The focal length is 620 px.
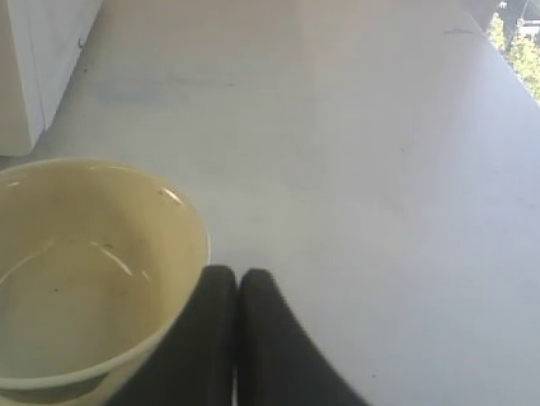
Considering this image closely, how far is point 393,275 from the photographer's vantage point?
1.116ft

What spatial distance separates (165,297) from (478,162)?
0.23 m

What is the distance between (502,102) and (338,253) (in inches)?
8.69

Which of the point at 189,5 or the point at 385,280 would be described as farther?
the point at 189,5

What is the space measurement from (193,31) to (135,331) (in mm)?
337

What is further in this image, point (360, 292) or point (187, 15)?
point (187, 15)

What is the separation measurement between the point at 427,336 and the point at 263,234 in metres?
0.10

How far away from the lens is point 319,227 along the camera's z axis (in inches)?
14.43

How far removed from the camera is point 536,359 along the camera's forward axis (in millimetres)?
306

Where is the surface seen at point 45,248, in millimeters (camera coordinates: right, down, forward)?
(-118, 24, 328)

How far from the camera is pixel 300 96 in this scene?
47.9cm

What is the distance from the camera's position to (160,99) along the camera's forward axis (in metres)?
0.47

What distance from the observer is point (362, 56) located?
534 millimetres

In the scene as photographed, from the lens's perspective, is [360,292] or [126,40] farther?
[126,40]

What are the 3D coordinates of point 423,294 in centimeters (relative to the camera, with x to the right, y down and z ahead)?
(7.8, 4.6, 33.2)

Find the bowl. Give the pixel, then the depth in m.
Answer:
(51, 274), 0.323 m

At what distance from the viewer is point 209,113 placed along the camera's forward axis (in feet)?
1.49

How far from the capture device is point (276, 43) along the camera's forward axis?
1.792 feet
